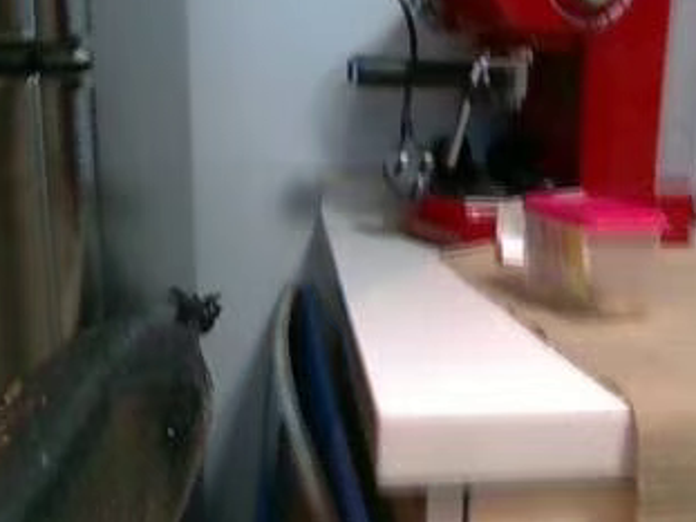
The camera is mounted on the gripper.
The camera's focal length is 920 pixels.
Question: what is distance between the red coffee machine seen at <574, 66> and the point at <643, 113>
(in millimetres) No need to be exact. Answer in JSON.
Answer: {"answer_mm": 70}

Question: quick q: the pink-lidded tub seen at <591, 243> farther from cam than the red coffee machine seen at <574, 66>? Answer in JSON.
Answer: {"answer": false}

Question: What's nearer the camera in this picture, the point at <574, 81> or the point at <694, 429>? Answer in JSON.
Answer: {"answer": "point at <694, 429>"}

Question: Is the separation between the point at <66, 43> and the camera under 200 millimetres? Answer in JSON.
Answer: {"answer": false}

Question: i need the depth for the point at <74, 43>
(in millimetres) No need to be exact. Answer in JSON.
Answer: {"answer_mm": 376}

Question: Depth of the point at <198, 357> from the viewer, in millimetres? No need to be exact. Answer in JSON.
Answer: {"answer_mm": 102}

